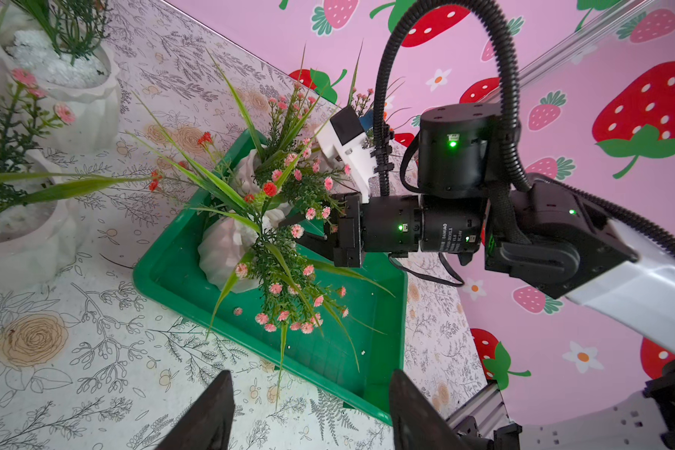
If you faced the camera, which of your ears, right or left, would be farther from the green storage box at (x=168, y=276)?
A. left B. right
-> A
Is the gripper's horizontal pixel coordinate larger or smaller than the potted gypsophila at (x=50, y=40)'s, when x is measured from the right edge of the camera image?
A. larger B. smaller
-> B
